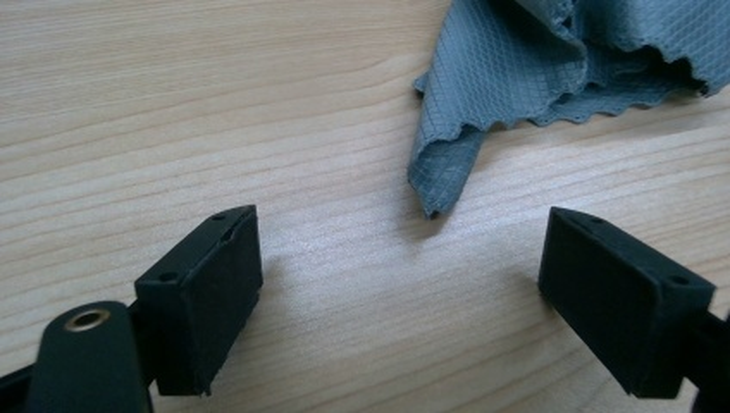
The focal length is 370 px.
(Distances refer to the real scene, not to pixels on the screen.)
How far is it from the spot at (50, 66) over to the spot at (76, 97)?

22 millimeters

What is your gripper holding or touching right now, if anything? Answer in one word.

Nothing

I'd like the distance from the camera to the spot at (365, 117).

128 millimeters

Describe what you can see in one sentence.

A blue-grey textured cloth with wavy edges lies on a light wooden surface, beyond the two open black jaws of my gripper.

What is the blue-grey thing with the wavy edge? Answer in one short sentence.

It is a piece of cloth.

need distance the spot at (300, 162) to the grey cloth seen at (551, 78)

86 millimeters

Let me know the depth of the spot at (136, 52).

143 millimeters

